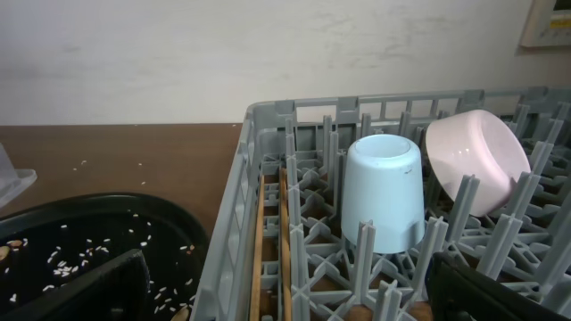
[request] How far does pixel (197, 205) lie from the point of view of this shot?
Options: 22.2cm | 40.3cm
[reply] 40.3cm
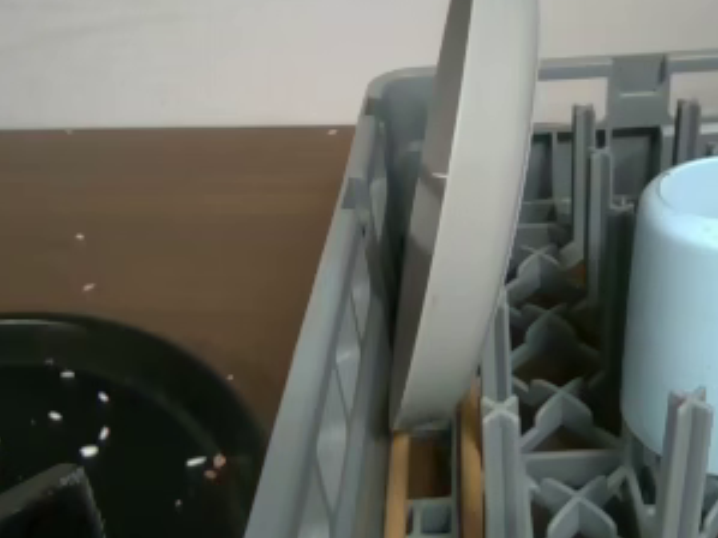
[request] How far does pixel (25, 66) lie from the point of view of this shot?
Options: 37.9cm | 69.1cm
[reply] 69.1cm
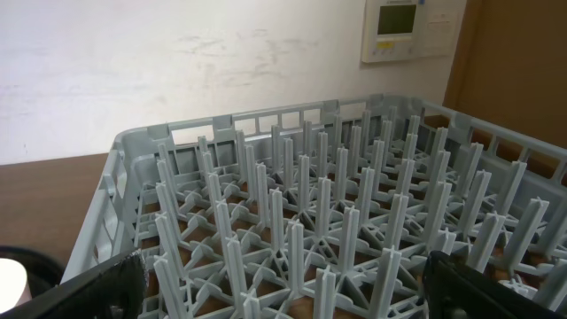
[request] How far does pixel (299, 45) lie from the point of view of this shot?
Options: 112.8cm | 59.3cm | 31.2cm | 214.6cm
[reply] 59.3cm
